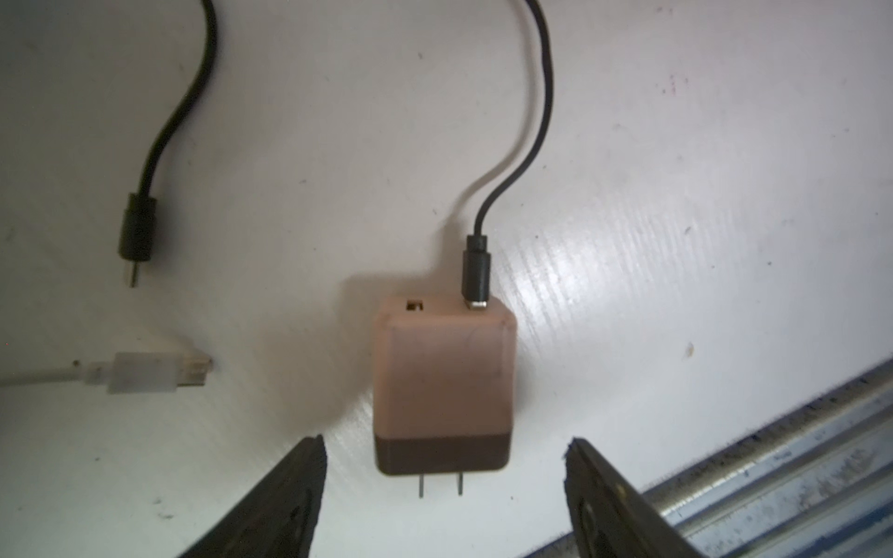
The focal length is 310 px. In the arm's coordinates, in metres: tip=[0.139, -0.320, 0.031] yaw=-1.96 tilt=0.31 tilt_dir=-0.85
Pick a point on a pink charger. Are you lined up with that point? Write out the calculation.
Pink charger: at (443, 382)
Going straight down, the gripper lands at: (444, 453)
Offset right in the picture ≈ -0.001 m
Offset up in the picture ≈ 0.023 m
Picture right, in the arm's axes = (cos(yaw), sin(yaw)) = (cos(-1.96), sin(-1.96)) = (-0.379, -0.925)
Picture up, in the arm's axes = (-sin(yaw), cos(yaw)) = (0.925, -0.379)
Move = offset right * picture right + offset up * picture up = -0.001 * (-0.379, -0.925) + 0.023 * (0.925, -0.379) = (0.022, -0.008) m
New position = tip + move = (0.139, -0.320) + (0.022, -0.008) = (0.161, -0.328) m
Length of the move = sqrt(0.022^2 + (-0.008)^2) = 0.023 m
Lined up (within 0.02 m)? 0.023 >= 0.02, so no
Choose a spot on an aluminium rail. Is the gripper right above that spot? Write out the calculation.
Aluminium rail: at (796, 482)
Going straight down, the gripper lands at: (444, 453)
Offset right in the picture ≈ 0.157 m
Offset up in the picture ≈ -0.042 m
Picture right, in the arm's axes = (cos(yaw), sin(yaw)) = (cos(-1.96), sin(-1.96)) = (-0.379, -0.925)
Picture up, in the arm's axes = (-sin(yaw), cos(yaw)) = (0.925, -0.379)
Move = offset right * picture right + offset up * picture up = 0.157 * (-0.379, -0.925) + (-0.042) * (0.925, -0.379) = (-0.098, -0.129) m
New position = tip + move = (0.139, -0.320) + (-0.098, -0.129) = (0.041, -0.449) m
Length of the move = sqrt((-0.098)^2 + (-0.129)^2) = 0.162 m
Lined up (within 0.02 m)? 0.162 >= 0.02, so no
